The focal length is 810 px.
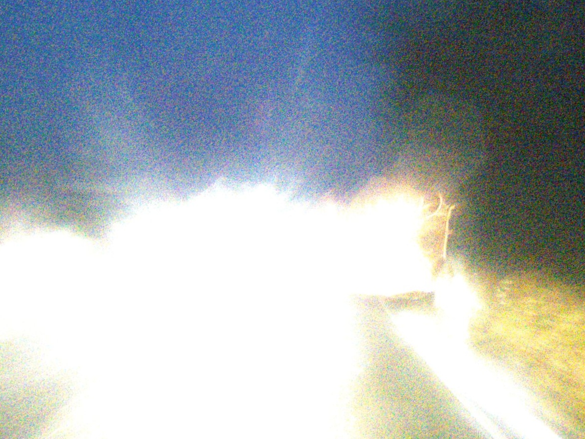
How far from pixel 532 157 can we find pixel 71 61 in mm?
10423

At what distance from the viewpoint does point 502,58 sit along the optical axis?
63.5 feet

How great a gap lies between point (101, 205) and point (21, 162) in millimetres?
1785

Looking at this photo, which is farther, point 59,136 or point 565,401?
point 59,136

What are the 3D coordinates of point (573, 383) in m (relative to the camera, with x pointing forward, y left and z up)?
(8.71, -3.09, -1.72)

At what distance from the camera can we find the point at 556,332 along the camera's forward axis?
1109 centimetres

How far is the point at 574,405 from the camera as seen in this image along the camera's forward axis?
23.9 feet

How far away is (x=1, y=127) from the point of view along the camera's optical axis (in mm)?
16805

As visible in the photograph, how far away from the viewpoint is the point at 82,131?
17367mm

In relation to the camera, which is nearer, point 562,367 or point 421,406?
point 421,406

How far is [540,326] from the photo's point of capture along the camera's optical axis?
11.9 m

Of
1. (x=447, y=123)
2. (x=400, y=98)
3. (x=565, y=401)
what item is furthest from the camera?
(x=400, y=98)

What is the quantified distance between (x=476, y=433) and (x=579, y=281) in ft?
24.0

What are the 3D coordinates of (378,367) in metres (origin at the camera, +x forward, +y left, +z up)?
(10.70, -1.15, -1.88)

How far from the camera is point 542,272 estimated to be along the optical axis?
49.0 feet

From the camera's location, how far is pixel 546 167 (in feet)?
57.5

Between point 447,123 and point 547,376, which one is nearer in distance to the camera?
point 547,376

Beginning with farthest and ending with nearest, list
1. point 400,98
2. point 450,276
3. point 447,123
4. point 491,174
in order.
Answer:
point 400,98 > point 447,123 > point 491,174 > point 450,276

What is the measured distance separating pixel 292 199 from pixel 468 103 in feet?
160

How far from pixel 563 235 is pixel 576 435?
1164 cm

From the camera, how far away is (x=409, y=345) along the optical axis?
1330 cm

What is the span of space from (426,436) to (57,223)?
12.1m

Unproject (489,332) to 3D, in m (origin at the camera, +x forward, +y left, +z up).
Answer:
(13.73, -3.39, -1.84)
